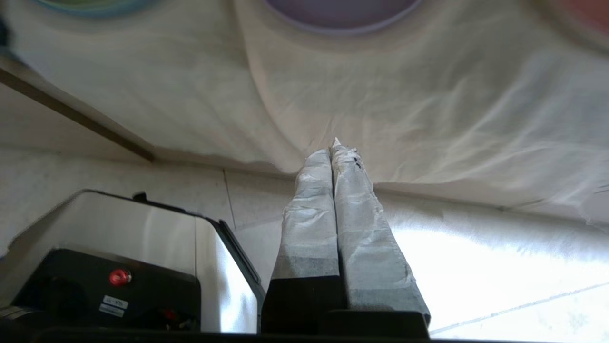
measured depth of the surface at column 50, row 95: 42.8 centimeters
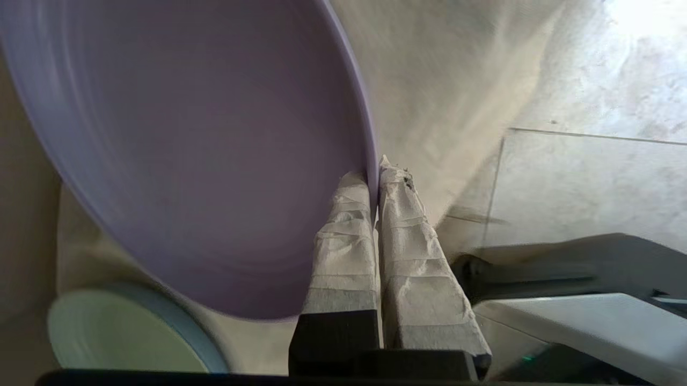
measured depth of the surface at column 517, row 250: 65.0 centimeters
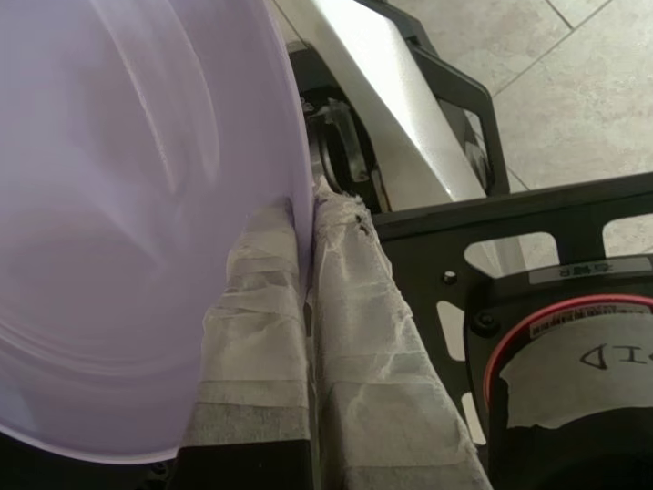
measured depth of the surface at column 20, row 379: 18.4 centimeters
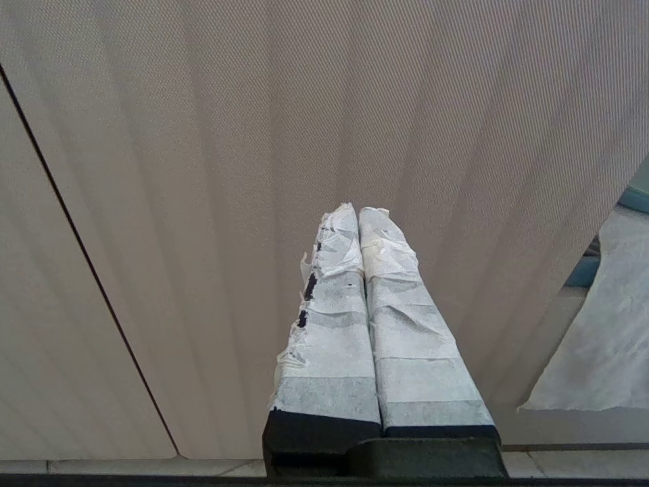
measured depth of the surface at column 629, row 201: 43.6 centimeters
